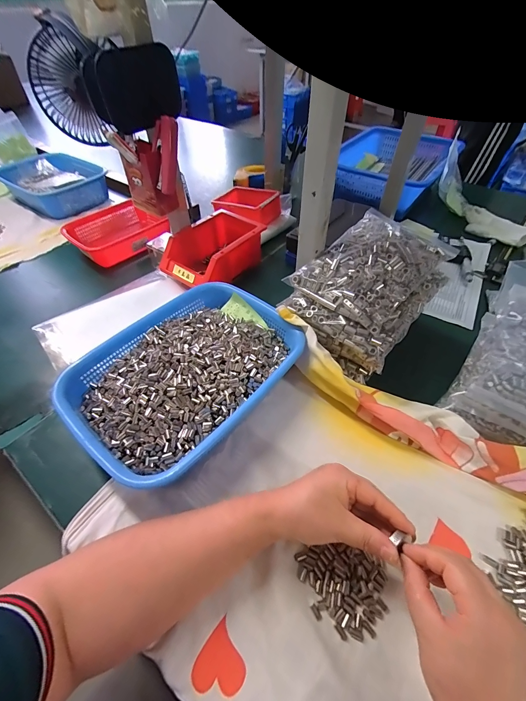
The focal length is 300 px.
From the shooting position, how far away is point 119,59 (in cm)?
42.6

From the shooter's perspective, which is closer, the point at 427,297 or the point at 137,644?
the point at 137,644

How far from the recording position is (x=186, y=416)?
1.162 feet

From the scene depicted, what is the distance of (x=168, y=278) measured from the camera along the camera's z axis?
0.590 m

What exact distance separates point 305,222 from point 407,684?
0.481m

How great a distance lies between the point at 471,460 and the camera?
14.36 inches

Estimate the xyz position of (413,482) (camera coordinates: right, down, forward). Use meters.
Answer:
(0.179, 0.156, 0.361)

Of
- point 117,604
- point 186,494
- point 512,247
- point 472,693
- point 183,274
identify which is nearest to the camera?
point 472,693

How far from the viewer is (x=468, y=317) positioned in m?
0.541

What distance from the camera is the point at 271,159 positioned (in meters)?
0.727

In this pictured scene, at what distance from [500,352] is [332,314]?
0.672 feet

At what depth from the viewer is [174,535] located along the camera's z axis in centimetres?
26.7

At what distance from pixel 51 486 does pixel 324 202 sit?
0.476 metres

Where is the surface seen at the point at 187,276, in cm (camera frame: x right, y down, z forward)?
(-13.7, -13.7, 55.6)

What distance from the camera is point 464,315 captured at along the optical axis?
54.5cm

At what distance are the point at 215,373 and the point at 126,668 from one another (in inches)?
13.90

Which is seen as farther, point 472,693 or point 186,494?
point 186,494

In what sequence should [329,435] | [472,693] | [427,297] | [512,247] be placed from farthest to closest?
[512,247] → [427,297] → [329,435] → [472,693]

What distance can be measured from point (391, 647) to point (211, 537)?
0.187 meters

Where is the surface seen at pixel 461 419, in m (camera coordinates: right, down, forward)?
(0.245, 0.085, 0.375)

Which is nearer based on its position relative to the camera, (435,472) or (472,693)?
(472,693)

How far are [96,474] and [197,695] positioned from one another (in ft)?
0.730

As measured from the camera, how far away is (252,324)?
45.6 centimetres
